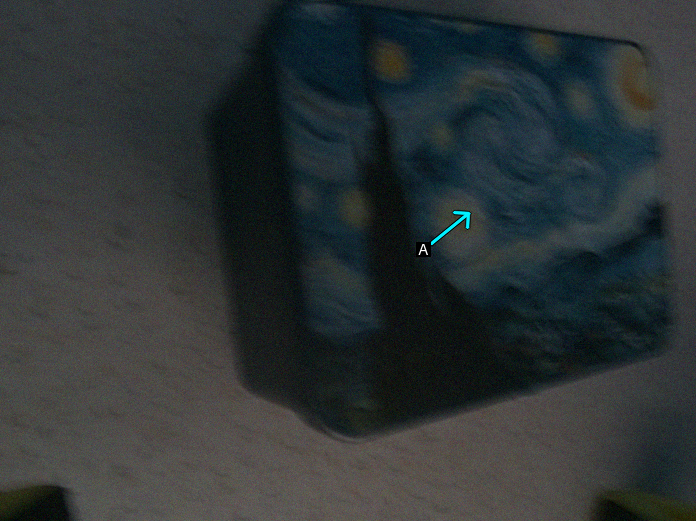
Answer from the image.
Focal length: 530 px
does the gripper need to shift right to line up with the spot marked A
Yes
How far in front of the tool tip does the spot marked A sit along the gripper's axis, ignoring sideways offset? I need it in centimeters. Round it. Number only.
10
